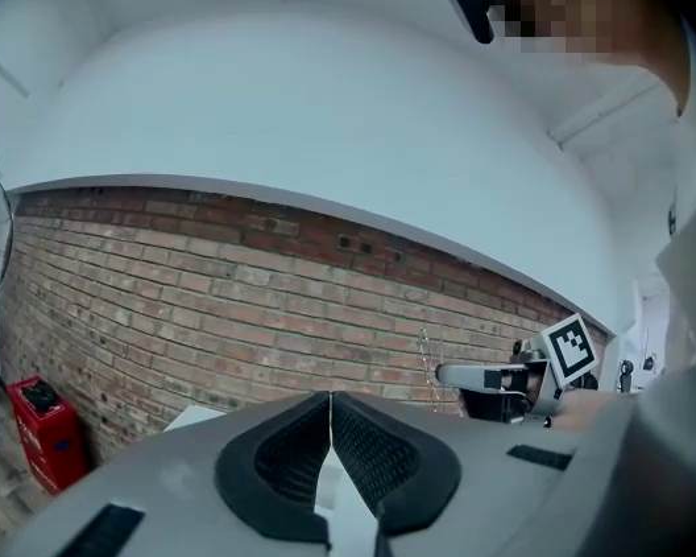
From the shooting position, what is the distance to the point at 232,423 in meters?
0.06

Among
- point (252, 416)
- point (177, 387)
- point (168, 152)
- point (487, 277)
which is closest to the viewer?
point (252, 416)

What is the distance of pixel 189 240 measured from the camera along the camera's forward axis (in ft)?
1.73

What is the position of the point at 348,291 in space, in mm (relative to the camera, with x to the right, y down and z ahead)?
(3, 40, 633)

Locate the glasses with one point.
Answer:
(426, 355)

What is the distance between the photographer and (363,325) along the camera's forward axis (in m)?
0.63

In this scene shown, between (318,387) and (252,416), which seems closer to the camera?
(252,416)

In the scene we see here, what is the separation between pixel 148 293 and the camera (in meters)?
0.47

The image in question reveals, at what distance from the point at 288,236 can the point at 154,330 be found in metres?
0.55

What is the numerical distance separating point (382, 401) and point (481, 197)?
818 millimetres

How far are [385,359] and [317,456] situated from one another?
1.955 feet

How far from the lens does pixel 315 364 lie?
57.4 cm

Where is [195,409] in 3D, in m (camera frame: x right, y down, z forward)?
(-0.462, 0.403, 0.431)

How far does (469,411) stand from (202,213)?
0.82 meters

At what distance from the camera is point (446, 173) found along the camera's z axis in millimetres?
620

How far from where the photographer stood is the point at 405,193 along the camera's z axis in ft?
1.86

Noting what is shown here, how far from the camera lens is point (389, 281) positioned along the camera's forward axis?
0.67 metres

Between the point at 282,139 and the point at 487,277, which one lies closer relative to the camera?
the point at 282,139
